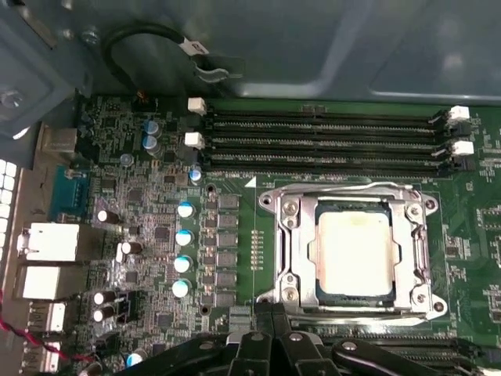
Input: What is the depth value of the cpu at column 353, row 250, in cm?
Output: Approx. 16.4 centimetres.
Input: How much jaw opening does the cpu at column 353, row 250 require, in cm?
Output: Approx. 4.3 centimetres.
